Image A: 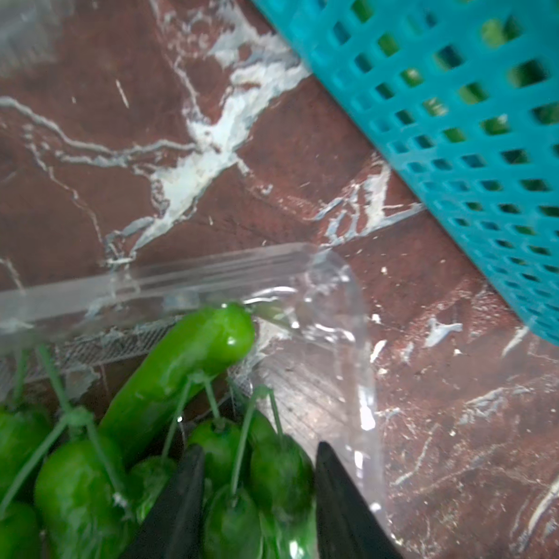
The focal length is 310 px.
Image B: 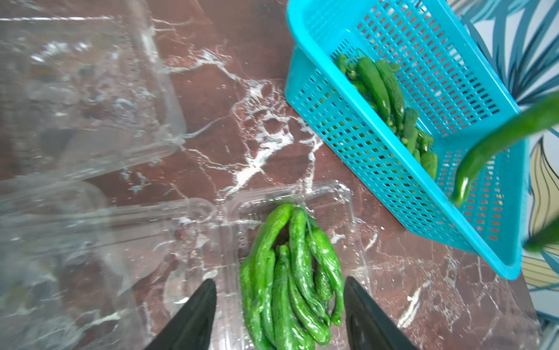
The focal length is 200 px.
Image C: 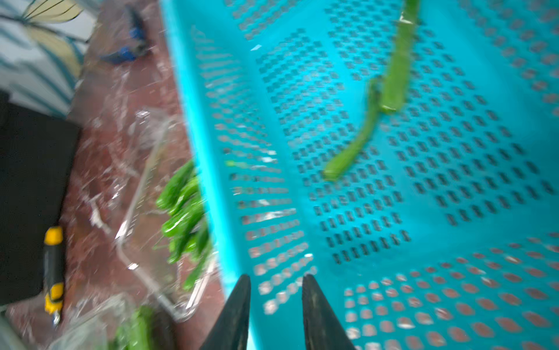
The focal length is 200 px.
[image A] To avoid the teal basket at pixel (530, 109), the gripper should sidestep left.
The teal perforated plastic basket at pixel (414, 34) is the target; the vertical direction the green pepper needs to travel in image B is up.
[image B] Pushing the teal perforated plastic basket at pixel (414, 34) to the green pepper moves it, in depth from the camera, closer
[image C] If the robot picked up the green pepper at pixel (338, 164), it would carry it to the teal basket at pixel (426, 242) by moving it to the right in the frame.
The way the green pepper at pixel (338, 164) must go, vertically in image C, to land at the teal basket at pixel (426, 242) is down.
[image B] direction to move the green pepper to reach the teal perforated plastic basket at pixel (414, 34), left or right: right
